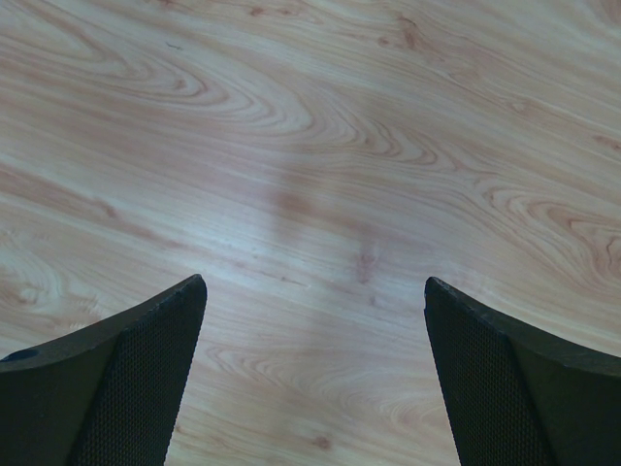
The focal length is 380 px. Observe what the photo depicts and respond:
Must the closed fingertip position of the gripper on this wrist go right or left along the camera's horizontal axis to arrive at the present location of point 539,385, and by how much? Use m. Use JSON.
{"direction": "right", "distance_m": 0.044}

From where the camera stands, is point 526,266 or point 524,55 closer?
point 524,55

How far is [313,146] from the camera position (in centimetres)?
29.4

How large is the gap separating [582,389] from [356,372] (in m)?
0.284

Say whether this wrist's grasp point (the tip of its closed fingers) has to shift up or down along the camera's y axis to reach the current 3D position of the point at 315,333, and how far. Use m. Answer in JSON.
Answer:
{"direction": "down", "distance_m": 0.062}

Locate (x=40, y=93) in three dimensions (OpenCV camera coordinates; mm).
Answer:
(-209, -107, 283)

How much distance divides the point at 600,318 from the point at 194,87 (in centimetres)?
38.6

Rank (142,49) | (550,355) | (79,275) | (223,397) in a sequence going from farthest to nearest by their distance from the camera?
(223,397) → (79,275) → (142,49) → (550,355)

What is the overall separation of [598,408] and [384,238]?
252mm

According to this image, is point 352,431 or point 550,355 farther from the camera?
point 352,431

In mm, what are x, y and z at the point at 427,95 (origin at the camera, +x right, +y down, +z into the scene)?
(85, -107, 289)

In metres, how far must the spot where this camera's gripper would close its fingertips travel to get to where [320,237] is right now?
0.159

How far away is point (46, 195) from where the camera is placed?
0.296 meters

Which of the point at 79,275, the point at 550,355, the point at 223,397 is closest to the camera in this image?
the point at 550,355

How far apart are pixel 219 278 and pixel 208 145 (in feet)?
0.350

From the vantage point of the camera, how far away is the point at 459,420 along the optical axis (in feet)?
0.367

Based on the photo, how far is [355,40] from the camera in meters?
0.281

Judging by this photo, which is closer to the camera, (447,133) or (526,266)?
(447,133)

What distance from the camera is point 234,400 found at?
331mm

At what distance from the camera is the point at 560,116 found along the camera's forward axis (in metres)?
0.293

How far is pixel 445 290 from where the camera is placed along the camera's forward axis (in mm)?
126

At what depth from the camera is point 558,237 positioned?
0.310 metres

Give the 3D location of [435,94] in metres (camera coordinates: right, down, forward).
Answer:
(0.090, -0.108, 0.289)

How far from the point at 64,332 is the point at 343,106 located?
296 millimetres

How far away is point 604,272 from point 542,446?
317 mm

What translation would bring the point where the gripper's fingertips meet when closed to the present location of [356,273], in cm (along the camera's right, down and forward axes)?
(3.4, 1.0, 16.4)

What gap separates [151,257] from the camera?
0.307 meters
